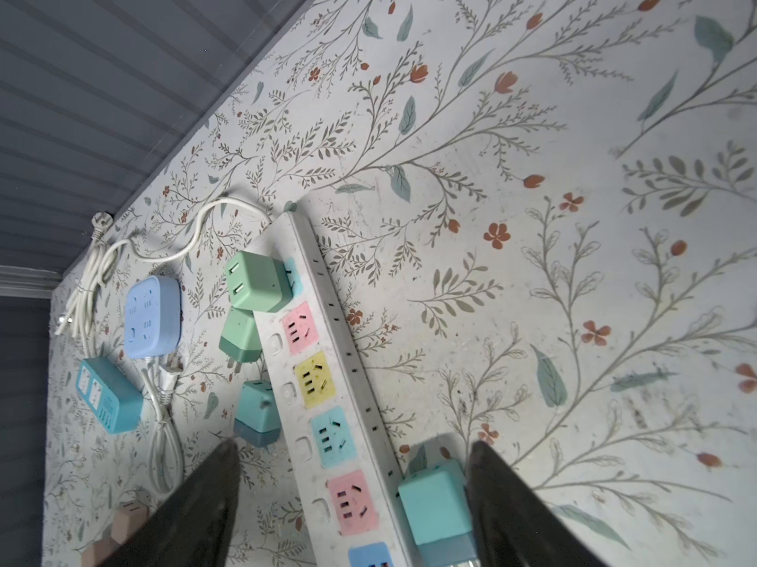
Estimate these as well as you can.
To drag the green plug at [239, 343] away from the centre of the photo, which way should it be pulled, left or right?
Answer: left
If x were measured leftward from the right edge, which of the green plug at [239, 343] and the image centre would have the higher x, the object or the centre?
Answer: the object
